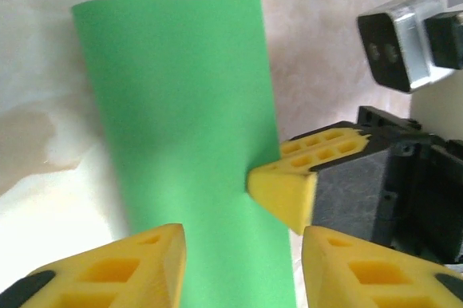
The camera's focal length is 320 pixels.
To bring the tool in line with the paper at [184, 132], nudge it left.
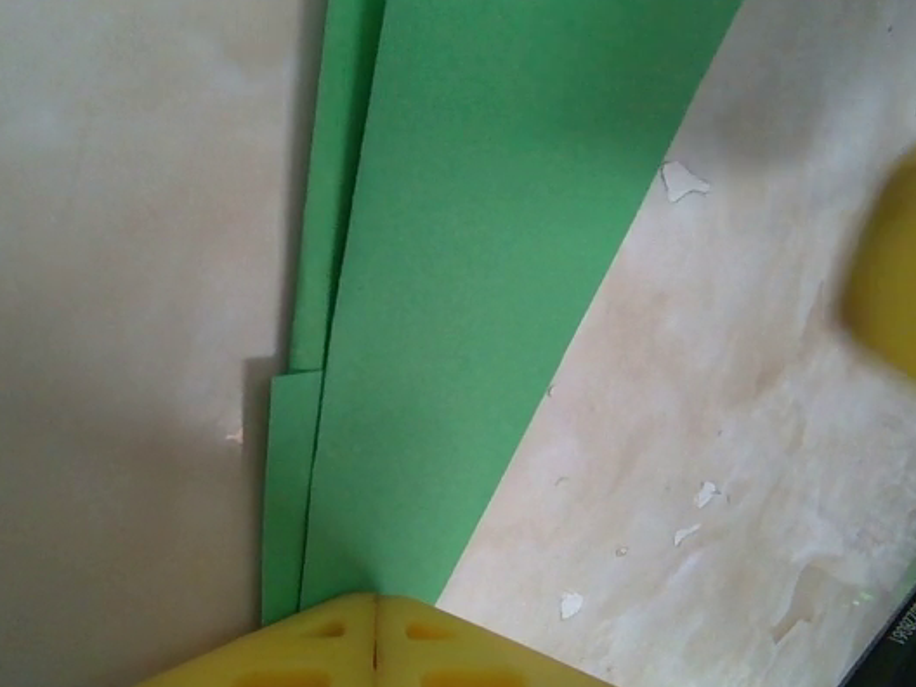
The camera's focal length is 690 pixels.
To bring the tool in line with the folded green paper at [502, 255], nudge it right.
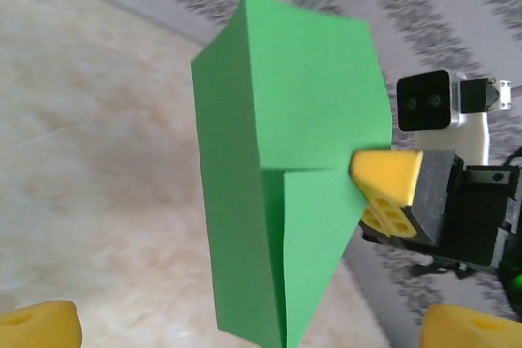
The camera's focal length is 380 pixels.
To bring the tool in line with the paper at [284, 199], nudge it right.
